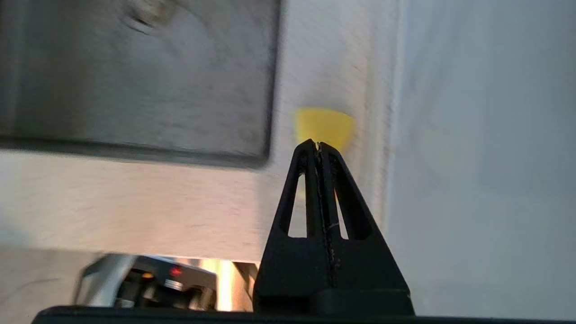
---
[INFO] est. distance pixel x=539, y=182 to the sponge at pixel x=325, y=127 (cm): 24.1
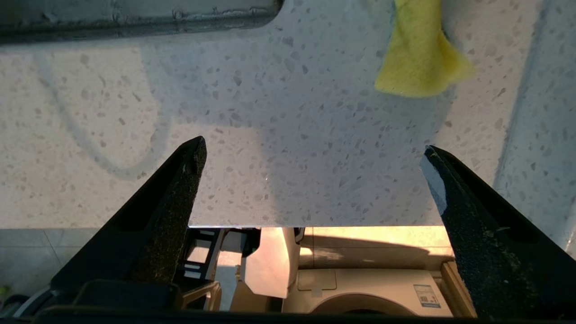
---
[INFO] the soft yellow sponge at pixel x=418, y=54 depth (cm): 11.8
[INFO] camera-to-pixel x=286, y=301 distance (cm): 116.8
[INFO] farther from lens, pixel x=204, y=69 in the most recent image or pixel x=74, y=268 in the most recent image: pixel x=204, y=69 in the most recent image
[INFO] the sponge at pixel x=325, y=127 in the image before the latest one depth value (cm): 31.6
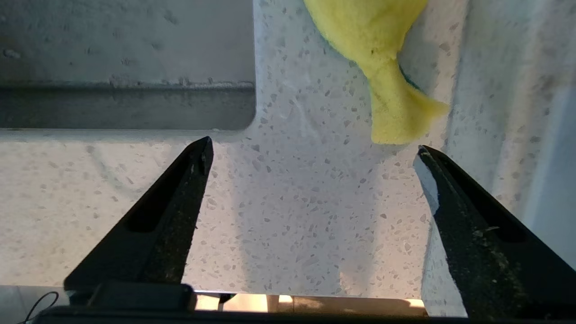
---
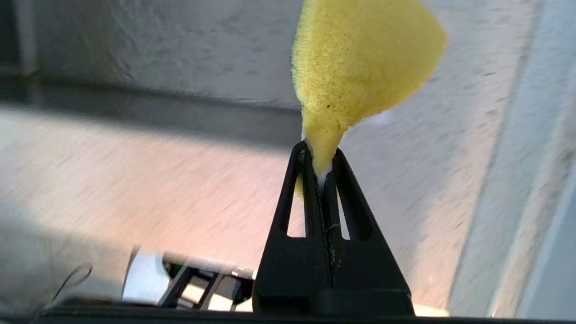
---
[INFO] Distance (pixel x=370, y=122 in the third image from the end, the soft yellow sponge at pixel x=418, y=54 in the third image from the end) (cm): 3.5
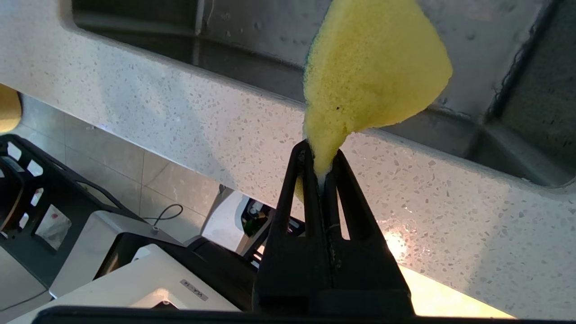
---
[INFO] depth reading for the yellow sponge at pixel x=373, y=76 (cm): 10.5
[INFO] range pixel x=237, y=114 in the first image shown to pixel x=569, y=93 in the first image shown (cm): 46.1
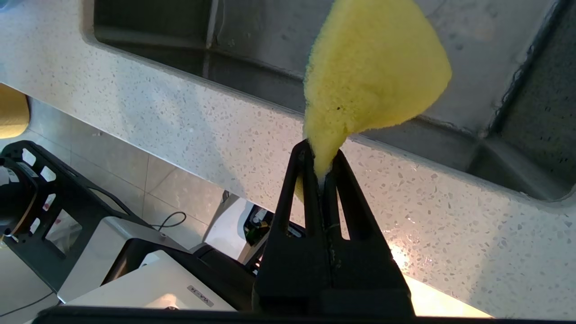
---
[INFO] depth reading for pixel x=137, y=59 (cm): 31.3
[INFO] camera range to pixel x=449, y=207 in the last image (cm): 23.3
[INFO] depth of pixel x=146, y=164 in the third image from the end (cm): 22.7
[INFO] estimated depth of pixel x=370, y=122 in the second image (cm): 13.7
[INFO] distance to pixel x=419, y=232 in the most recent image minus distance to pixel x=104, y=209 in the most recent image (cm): -18.6
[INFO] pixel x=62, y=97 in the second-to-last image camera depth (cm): 35.1
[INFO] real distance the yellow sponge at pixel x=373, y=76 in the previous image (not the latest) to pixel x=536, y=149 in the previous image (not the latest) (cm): 24.4
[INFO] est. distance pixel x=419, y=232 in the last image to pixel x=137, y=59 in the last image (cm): 33.4
